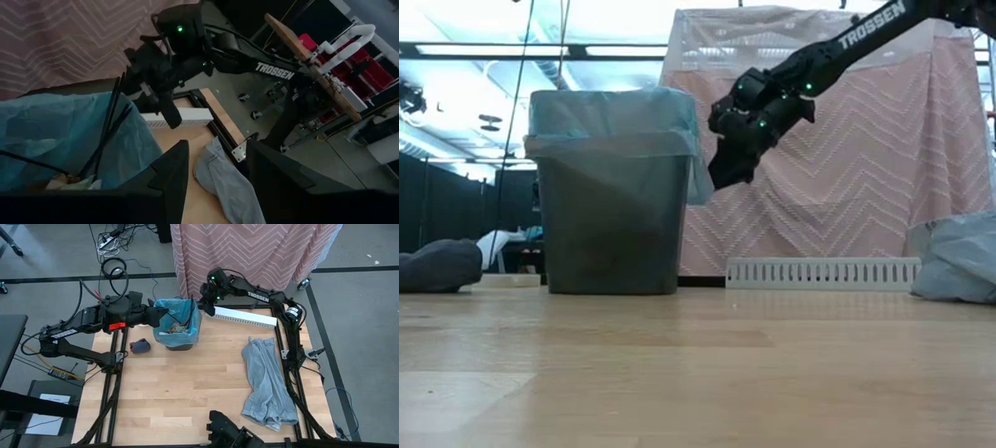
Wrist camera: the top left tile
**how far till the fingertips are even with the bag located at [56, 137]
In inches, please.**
5.8 in

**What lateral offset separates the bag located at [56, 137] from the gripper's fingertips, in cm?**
left by 20.6 cm

